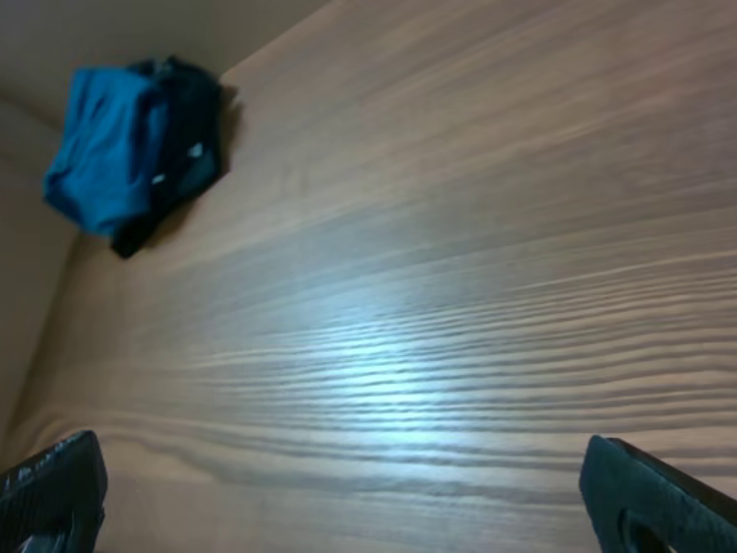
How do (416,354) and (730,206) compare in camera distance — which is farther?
(416,354)

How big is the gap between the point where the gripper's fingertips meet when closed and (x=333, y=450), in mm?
341

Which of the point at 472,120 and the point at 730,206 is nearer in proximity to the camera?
the point at 730,206

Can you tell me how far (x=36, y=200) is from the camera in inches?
37.37

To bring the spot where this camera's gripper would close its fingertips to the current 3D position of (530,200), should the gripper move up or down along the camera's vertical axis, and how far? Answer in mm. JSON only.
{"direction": "up", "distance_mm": 94}

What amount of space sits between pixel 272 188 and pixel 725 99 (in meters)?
0.456

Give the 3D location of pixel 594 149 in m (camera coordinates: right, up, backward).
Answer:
(0.169, 0.095, -0.376)

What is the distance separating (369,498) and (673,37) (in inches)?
16.26

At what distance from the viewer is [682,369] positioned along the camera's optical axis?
0.291m

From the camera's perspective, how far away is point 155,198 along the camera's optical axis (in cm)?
73.1

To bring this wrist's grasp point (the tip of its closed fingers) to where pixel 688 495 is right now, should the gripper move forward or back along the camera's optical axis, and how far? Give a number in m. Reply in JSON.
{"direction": "back", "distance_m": 0.025}

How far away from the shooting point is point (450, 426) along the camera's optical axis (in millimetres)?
362

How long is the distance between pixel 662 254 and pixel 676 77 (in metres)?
0.138

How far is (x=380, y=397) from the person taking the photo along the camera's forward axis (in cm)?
40.8

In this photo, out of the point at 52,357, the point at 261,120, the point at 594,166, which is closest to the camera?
the point at 594,166

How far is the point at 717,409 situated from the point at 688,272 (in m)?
0.082

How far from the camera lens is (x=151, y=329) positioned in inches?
26.43

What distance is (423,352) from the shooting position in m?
0.399

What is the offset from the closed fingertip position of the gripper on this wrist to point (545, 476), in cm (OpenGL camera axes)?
(11.3, -9.0, -21.8)

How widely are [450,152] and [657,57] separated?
0.172 metres

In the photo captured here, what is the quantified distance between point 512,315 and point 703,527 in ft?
1.005

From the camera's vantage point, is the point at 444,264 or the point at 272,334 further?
the point at 272,334

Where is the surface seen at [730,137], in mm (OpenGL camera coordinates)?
(231, 89, -322)

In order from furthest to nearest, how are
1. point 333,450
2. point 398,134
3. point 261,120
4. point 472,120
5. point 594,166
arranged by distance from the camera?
point 261,120 → point 398,134 → point 472,120 → point 333,450 → point 594,166

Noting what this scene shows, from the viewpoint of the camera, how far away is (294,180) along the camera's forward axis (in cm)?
59.7

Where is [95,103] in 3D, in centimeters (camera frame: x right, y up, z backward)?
(-41.1, 26.0, -73.3)

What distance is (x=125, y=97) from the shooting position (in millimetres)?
690
